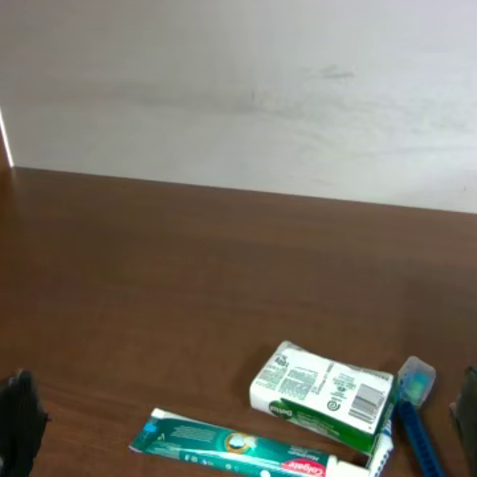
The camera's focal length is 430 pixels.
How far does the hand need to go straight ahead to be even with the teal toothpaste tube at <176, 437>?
5 inches
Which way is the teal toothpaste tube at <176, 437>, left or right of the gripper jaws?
left
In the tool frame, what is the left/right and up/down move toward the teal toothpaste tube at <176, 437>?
left by 2 inches / down by 6 inches
